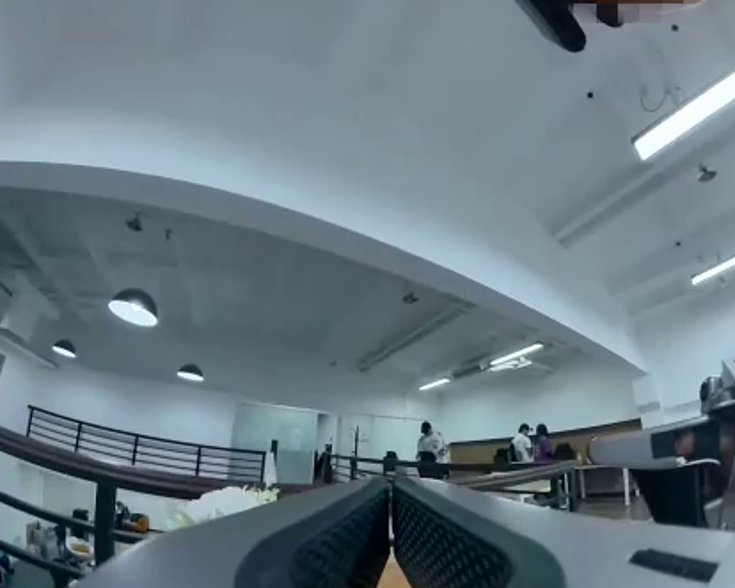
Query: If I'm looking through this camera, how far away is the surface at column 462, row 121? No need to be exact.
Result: 238 centimetres.
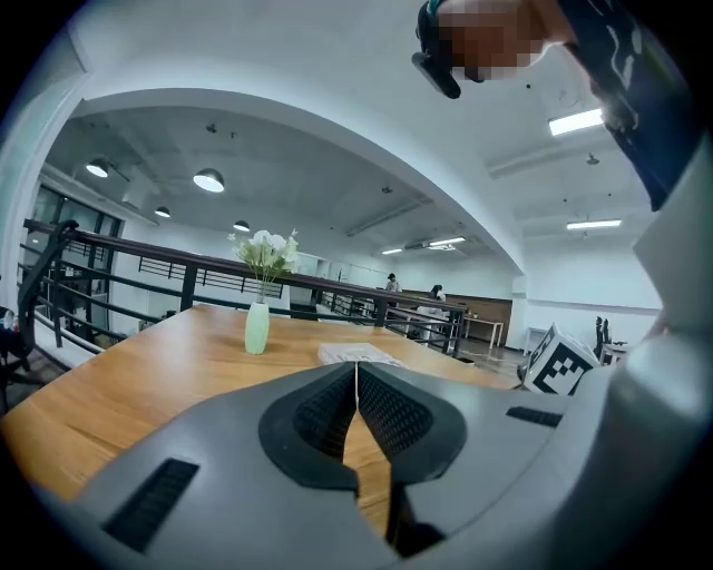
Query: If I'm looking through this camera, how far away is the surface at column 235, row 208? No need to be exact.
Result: 530 centimetres.
